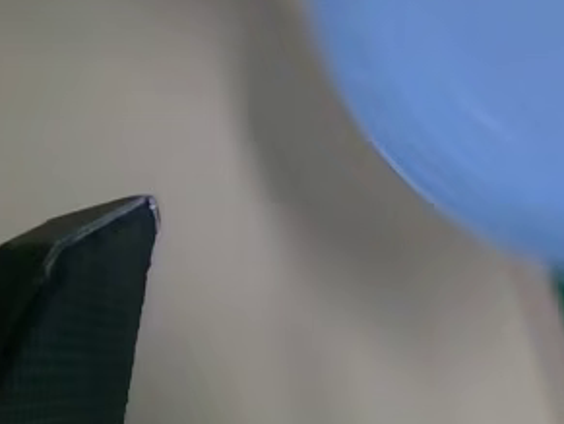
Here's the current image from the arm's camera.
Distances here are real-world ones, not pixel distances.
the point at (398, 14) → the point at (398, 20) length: 0.2 centimetres
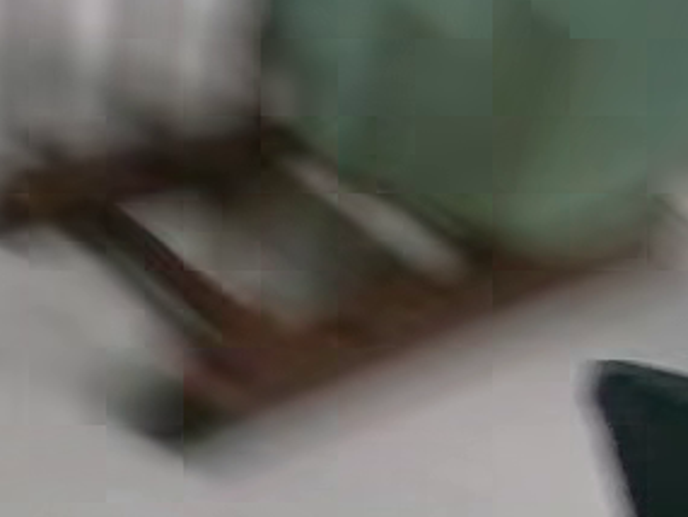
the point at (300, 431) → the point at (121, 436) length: 4.6 centimetres
